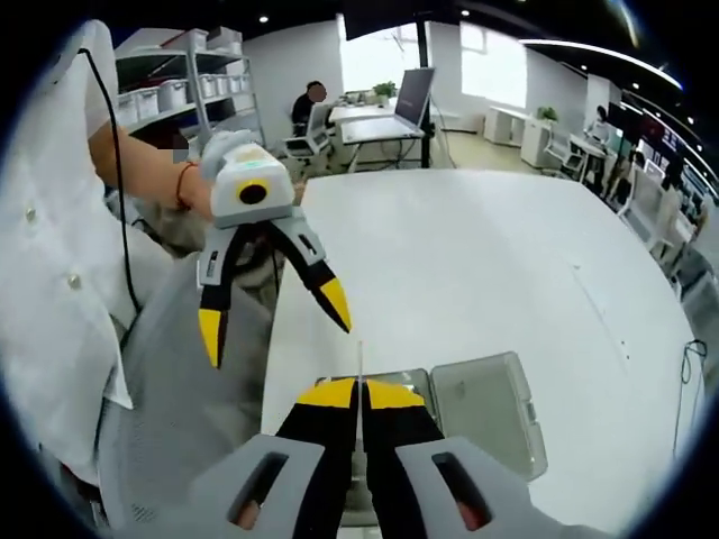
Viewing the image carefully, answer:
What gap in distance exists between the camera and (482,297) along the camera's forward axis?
33.3 cm

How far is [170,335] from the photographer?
0.646 feet

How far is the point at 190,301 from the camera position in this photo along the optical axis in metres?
0.23

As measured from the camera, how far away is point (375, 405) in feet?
0.27

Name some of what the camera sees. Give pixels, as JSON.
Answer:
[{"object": "divider", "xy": [360, 366]}]

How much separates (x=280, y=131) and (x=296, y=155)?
160.7 centimetres

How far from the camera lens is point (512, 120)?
3010mm

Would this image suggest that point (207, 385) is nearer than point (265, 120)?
Yes

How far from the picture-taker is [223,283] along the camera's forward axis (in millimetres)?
173

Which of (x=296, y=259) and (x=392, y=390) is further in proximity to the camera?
(x=296, y=259)

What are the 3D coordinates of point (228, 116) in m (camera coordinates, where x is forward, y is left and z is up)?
(1.990, 1.535, 1.850)

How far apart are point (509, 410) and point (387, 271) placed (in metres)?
0.28

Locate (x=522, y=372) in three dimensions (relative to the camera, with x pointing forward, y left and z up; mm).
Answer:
(212, -188, -113)

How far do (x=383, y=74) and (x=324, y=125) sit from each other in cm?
226.0

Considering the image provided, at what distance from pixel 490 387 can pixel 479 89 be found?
16.952 feet

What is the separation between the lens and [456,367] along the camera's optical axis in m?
0.23

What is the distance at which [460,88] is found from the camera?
317.2 centimetres

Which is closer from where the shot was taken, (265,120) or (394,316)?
(394,316)
